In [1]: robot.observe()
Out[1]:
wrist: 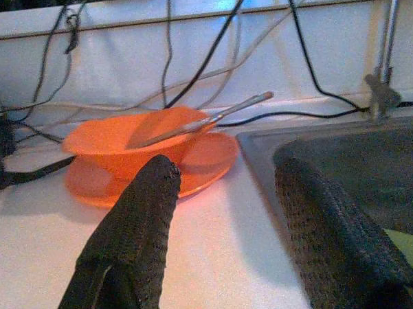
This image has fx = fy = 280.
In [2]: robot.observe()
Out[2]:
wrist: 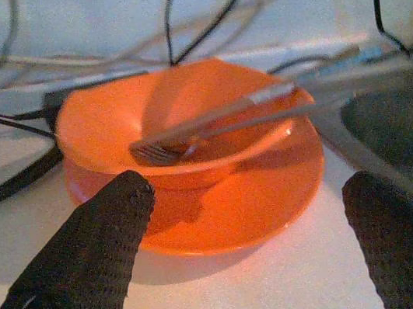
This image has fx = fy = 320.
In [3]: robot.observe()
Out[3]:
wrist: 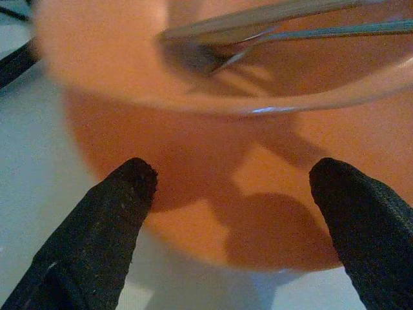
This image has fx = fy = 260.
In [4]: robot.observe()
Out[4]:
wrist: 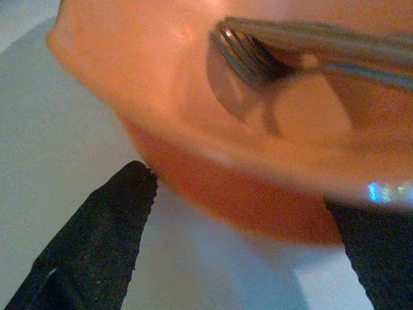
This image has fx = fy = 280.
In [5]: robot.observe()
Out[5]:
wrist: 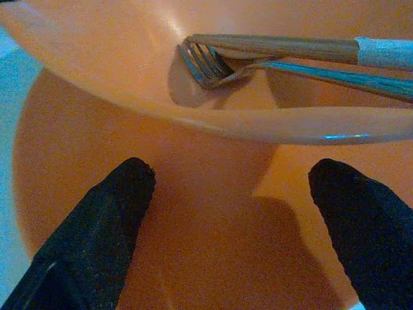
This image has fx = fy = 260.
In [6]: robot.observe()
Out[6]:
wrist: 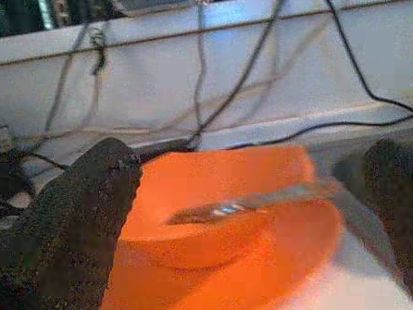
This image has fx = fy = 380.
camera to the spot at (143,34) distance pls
561 mm
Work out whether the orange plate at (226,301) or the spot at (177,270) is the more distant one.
the spot at (177,270)
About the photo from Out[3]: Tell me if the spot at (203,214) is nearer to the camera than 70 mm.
no
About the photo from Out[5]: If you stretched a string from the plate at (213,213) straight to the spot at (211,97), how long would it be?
65 mm
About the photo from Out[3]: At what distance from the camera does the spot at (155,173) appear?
97 mm
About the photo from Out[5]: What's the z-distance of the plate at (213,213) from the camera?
103 mm
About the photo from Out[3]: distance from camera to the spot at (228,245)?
92 mm
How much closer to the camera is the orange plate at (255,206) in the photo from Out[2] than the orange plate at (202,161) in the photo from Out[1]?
139 mm
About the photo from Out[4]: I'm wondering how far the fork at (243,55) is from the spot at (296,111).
37 mm
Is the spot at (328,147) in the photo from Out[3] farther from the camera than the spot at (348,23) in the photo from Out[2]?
no
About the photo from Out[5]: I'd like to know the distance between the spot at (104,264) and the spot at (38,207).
38 mm
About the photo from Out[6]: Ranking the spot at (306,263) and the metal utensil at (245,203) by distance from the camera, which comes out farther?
the spot at (306,263)
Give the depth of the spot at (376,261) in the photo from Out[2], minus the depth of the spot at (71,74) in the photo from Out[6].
-507 mm
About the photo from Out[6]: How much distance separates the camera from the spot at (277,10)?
535 mm
